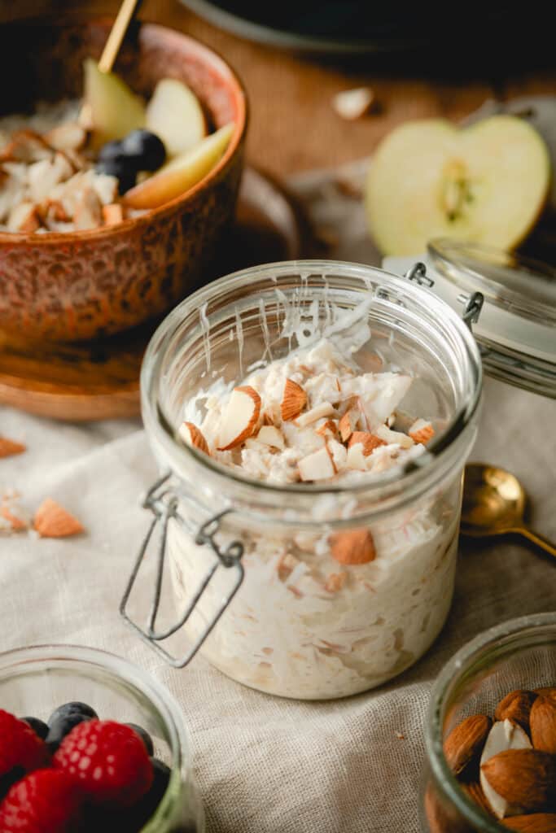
(1) What width must the gripper clear to close on the wire bail clasp at [203, 536]? (Unit: centimeters) Reply in plain English.
Solution: Side to side, the width of the wire bail clasp at [203, 536] is about 3 centimeters.
(2) How distant is the apple slice at [181, 172] from the wire bail clasp at [203, 536]? (Unit: centimeters) Reply in plain English.
Solution: Measured point to point, the wire bail clasp at [203, 536] and the apple slice at [181, 172] are 18 centimeters apart.
(3) teleop here, will the raspberry at [106, 762] fit between the pads at 4 centimeters open?
Solution: Yes.
(4) So how long's the chopped almond piece at [240, 417]? (Unit: centimeters) Reply in plain English.
Solution: At full length, the chopped almond piece at [240, 417] measures close to 2 centimeters.
(5) I'd like the distance from the camera to the sliced almond at [492, 749]. (Unit: centimeters) Reply in plain English.
Solution: The estimated depth of the sliced almond at [492, 749] from the camera is 40 centimeters.
(6) Planning a pinch grasp on the chopped almond piece at [240, 417]: how wide is it? (Unit: centimeters) Reply in plain English.
Solution: The chopped almond piece at [240, 417] is roughly 1 centimeter across.
